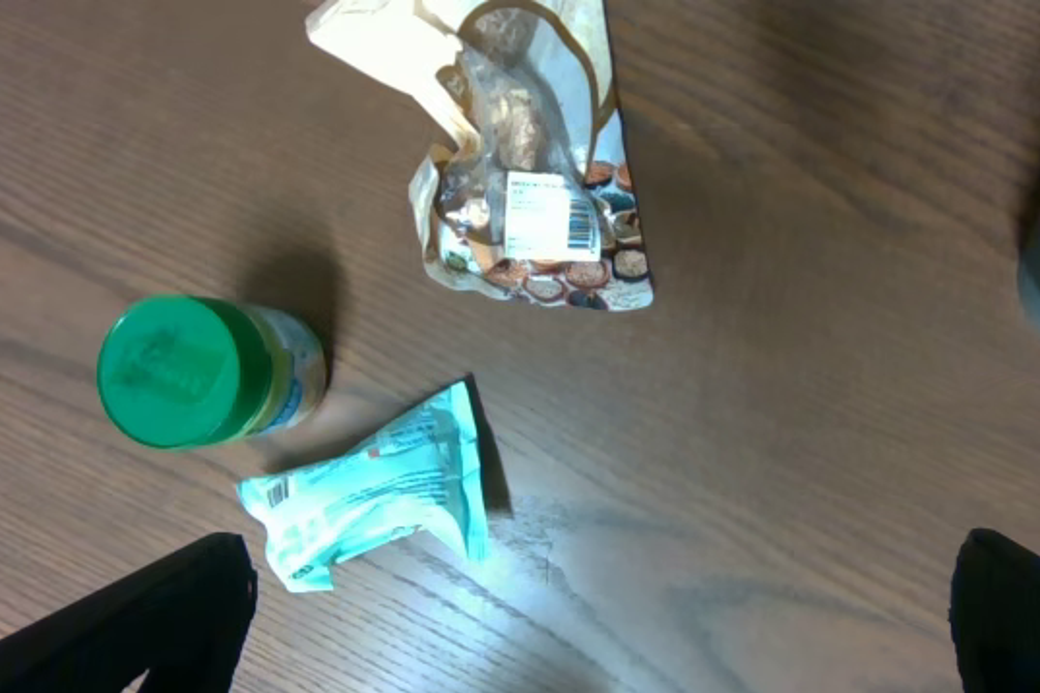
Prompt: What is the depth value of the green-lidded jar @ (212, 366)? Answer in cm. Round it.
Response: About 26 cm from the camera.

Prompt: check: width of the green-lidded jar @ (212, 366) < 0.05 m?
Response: no

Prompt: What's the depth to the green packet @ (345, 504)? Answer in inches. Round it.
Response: I'd estimate 11 in.

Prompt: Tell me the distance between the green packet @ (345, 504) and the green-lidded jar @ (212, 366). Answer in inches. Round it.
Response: Roughly 3 in.

